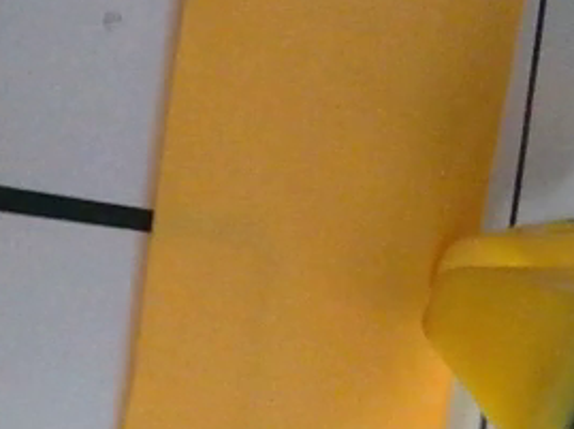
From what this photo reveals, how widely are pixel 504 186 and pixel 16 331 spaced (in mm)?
150

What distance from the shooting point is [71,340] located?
13.3 cm

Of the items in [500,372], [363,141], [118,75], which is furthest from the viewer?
[363,141]

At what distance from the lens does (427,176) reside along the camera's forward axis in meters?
0.206

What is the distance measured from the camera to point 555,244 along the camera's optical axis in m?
0.194

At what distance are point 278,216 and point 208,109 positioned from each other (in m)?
0.028

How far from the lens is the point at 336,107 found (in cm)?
17.9

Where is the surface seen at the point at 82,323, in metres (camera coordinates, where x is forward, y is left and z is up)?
(0.134, 0.033, -0.018)

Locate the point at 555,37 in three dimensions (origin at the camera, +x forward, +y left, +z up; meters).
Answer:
(0.249, -0.074, 0.049)

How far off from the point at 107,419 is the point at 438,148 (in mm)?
108

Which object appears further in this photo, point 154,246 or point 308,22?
point 308,22

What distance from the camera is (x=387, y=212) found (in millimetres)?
195

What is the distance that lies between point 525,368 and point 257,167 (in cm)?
6.0

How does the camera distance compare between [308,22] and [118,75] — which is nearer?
[118,75]

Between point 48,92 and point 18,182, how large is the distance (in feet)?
0.048

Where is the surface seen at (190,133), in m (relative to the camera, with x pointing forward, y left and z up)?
(0.149, 0.017, 0.014)

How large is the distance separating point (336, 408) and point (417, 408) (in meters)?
0.032

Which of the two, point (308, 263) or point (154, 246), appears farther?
point (308, 263)

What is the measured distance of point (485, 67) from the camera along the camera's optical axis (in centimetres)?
22.2

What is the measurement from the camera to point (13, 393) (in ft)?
0.410

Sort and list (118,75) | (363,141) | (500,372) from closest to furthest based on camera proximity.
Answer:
(118,75), (500,372), (363,141)

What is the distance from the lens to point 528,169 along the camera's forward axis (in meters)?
0.244

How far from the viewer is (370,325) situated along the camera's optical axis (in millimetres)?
193
